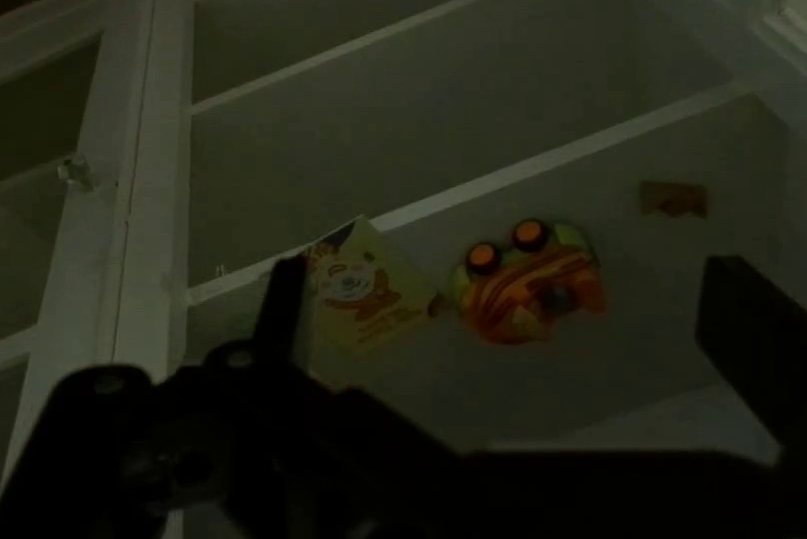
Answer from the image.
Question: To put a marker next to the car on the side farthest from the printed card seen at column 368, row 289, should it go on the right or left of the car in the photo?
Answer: right

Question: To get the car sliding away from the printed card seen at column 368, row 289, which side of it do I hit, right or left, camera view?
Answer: left

